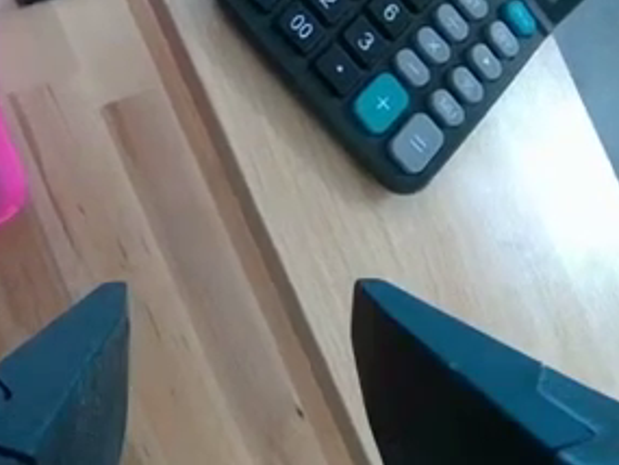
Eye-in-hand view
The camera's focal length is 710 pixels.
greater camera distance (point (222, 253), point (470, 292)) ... point (222, 253)
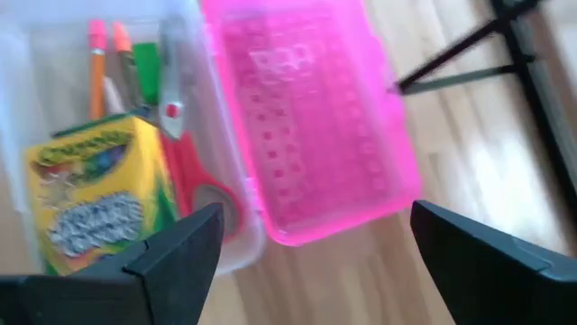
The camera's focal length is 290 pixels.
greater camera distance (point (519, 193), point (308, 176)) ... point (519, 193)
